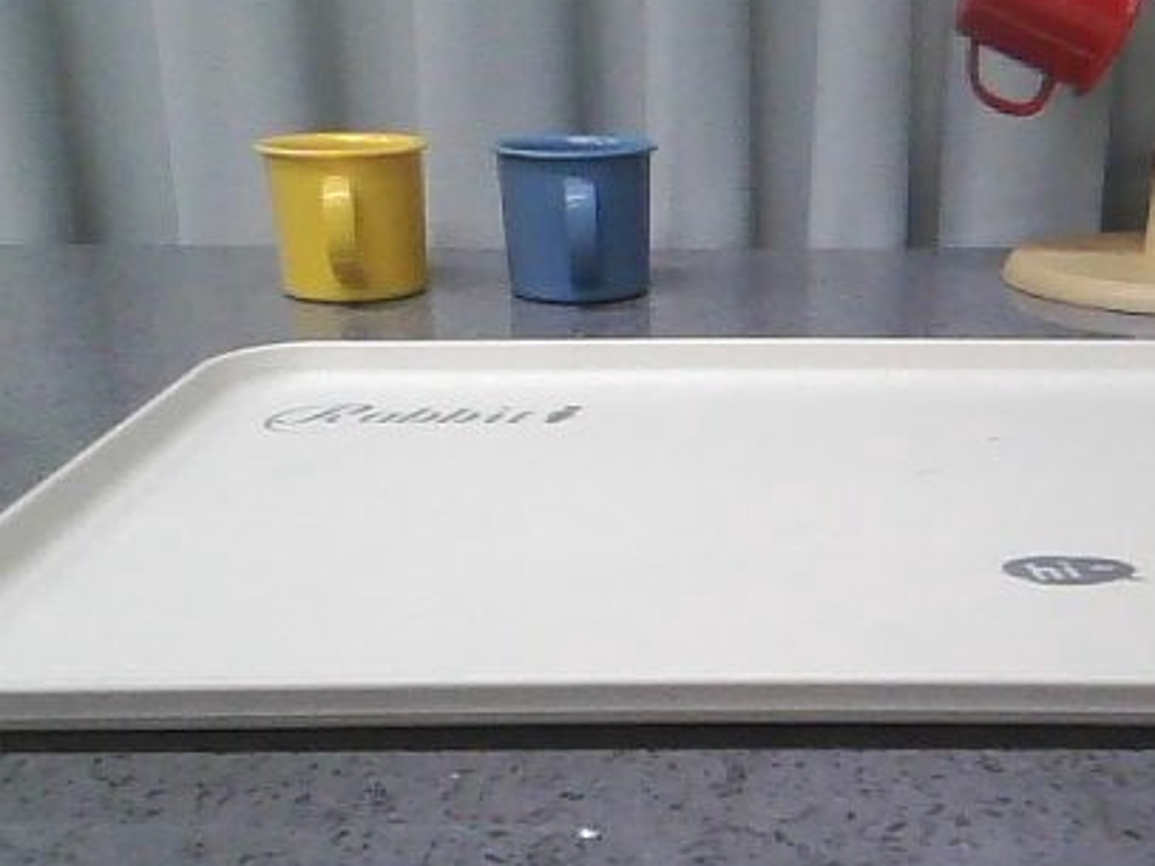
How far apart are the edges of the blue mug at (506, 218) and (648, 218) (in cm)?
6.4
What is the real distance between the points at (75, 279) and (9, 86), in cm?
10.5
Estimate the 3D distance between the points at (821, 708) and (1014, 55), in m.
0.46
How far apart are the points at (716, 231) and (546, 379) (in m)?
0.30
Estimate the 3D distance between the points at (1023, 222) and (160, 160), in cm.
50.1
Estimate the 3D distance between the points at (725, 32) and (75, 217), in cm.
39.7
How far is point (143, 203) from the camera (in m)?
0.83
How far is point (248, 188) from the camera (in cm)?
76.4
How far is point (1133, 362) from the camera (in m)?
0.50
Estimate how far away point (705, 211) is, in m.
0.76
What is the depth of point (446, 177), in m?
0.76
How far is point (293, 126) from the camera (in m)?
0.76
